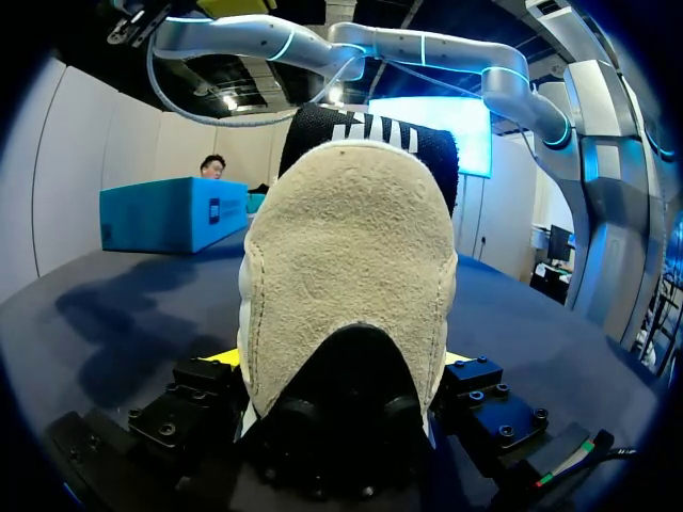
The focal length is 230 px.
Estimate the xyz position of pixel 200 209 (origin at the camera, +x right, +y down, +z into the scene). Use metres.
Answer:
(-0.261, -0.097, 0.358)

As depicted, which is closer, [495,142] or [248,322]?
[248,322]

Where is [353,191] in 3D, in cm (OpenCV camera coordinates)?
(0.4, -2.1, 6.5)

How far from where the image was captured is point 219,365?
71 mm

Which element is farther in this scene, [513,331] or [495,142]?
[495,142]

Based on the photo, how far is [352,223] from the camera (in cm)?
6.6

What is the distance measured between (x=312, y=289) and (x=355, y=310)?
0.014 metres

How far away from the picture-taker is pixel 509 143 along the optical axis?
1.843 m

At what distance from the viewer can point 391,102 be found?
154.6cm

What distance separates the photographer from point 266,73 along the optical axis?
325.4cm

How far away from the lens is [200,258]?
0.332 metres

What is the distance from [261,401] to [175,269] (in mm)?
307

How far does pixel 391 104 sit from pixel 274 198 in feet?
6.681

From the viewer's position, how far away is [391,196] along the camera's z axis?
0.218 feet

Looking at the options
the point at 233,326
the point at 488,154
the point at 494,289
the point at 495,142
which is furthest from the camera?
the point at 495,142

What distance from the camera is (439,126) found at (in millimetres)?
1396

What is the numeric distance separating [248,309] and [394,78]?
4.461 m

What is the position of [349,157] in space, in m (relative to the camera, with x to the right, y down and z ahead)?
(0.003, -0.032, 0.065)

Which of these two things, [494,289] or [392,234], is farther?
[494,289]

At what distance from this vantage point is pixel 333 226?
66mm

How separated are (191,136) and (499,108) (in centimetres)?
286.9

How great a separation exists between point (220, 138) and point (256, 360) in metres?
3.068

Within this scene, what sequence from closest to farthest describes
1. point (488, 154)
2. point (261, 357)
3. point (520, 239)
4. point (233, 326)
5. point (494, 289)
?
1. point (261, 357)
2. point (233, 326)
3. point (494, 289)
4. point (488, 154)
5. point (520, 239)
